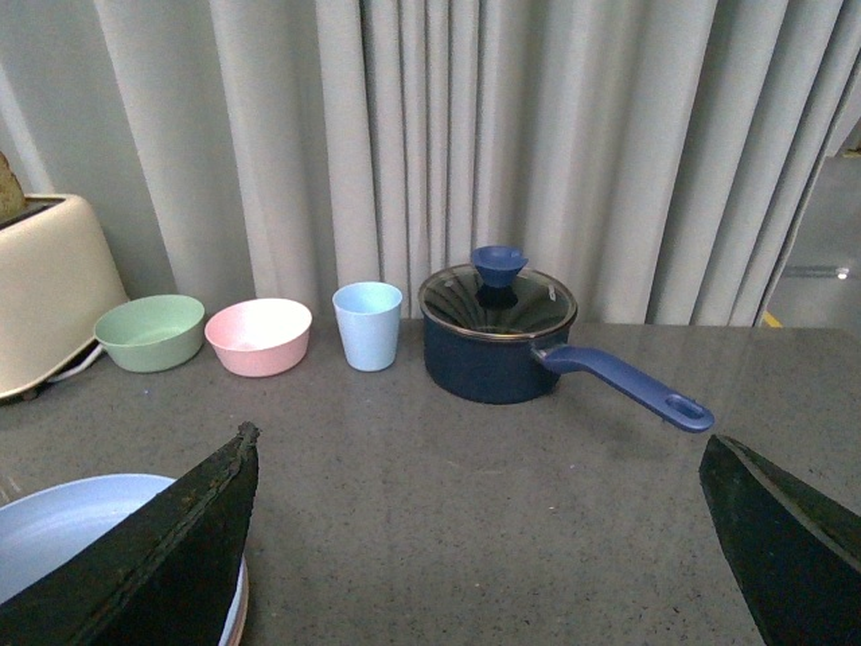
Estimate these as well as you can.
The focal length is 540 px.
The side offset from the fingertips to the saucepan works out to 0.062 m to the right.
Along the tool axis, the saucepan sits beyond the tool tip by 0.360 m.
